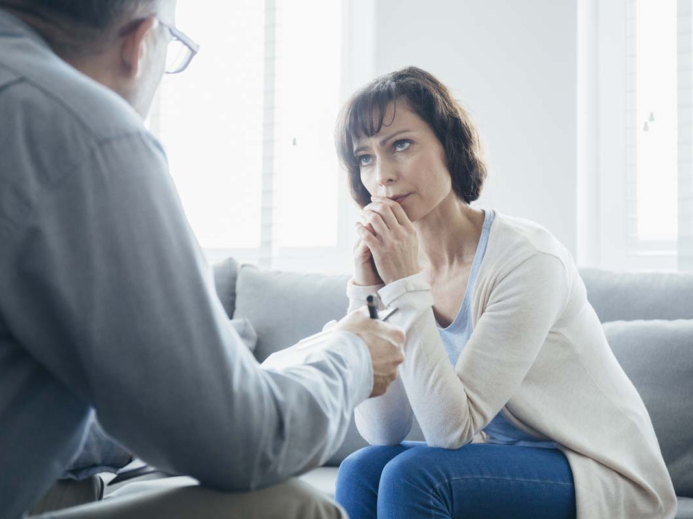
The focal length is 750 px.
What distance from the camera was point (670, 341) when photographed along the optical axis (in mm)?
1890

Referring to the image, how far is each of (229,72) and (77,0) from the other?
2.66 metres

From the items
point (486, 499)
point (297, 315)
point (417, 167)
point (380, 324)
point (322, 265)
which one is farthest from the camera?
point (322, 265)

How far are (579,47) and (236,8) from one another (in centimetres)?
154

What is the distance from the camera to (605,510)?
1.36 metres

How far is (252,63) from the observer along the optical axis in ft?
11.0

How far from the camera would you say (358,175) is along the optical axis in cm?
187

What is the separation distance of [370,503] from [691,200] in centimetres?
171

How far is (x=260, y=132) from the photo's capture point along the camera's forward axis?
10.9 ft

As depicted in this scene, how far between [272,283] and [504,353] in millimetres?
1147

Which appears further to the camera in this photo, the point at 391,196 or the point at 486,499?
the point at 391,196

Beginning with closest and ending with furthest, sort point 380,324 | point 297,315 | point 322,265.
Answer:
point 380,324
point 297,315
point 322,265

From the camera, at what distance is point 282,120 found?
3.25 meters

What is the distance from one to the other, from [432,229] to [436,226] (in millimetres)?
13

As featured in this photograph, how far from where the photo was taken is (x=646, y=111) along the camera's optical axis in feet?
9.56

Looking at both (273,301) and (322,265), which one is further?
(322,265)

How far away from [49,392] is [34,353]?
0.06m

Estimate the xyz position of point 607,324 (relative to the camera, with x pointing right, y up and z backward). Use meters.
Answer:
(0.70, -0.18, -2.01)

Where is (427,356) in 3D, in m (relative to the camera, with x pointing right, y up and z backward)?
(0.15, -0.18, -1.41)

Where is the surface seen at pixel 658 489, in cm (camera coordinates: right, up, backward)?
(60, -44, -143)

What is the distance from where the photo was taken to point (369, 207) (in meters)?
1.68

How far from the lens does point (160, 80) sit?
98 centimetres
